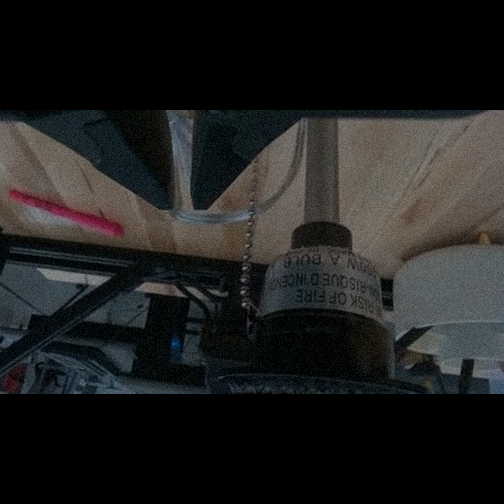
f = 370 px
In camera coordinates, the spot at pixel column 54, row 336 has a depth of 45cm.
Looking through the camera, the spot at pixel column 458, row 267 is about 38cm away.
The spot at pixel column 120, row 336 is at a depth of 88cm.
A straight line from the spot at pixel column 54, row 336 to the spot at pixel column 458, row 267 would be 47cm long.
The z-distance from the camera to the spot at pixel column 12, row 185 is 38cm.
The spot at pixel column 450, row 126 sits 28cm from the camera.
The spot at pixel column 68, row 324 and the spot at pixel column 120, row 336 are 45cm apart.
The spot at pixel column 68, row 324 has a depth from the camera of 46cm.
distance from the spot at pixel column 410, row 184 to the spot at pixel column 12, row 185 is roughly 40cm
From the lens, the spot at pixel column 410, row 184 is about 34cm away.
